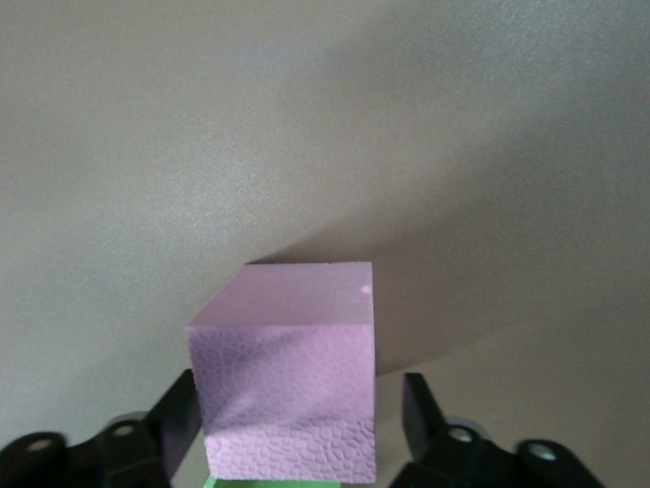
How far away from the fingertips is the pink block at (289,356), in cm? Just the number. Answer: 5.1
